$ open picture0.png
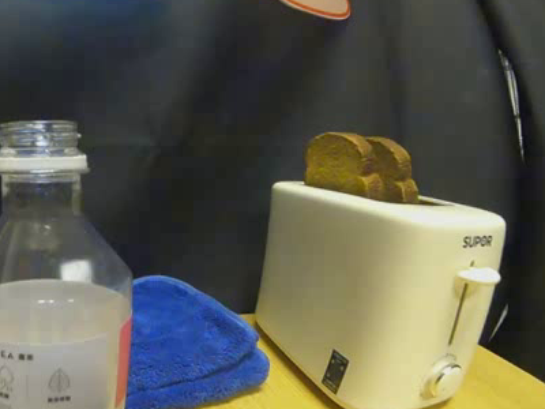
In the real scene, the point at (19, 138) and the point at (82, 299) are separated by 5.9 centimetres, point to point.
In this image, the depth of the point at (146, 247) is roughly 42.3 centimetres.
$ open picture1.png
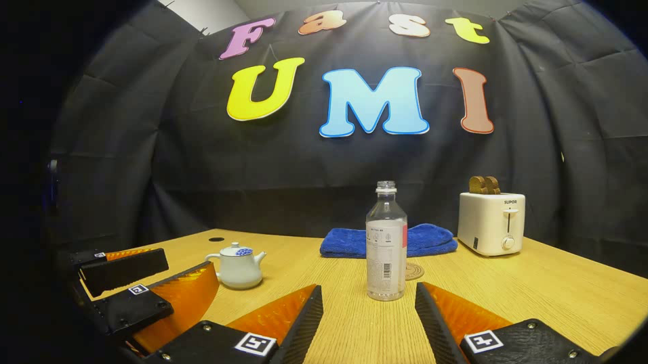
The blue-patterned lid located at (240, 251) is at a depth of 33.1 centimetres.
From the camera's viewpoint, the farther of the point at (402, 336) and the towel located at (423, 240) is the towel located at (423, 240).
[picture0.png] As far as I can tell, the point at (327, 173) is 37.9 centimetres from the camera.
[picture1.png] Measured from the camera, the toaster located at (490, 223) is 35.7 centimetres away.
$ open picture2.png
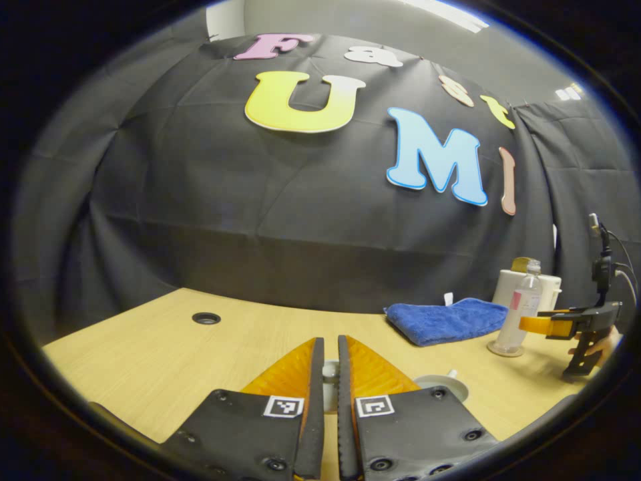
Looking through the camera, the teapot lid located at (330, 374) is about 9.0 centimetres away.
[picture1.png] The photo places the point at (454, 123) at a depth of 61.5 centimetres.
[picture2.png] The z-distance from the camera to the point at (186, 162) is 45.8 centimetres.
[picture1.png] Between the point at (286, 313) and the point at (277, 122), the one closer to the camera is the point at (286, 313).
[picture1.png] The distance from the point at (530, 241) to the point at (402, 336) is 54.8 centimetres.
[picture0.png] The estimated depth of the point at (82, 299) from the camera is 10.9 centimetres.
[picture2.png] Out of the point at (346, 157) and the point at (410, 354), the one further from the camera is the point at (346, 157).
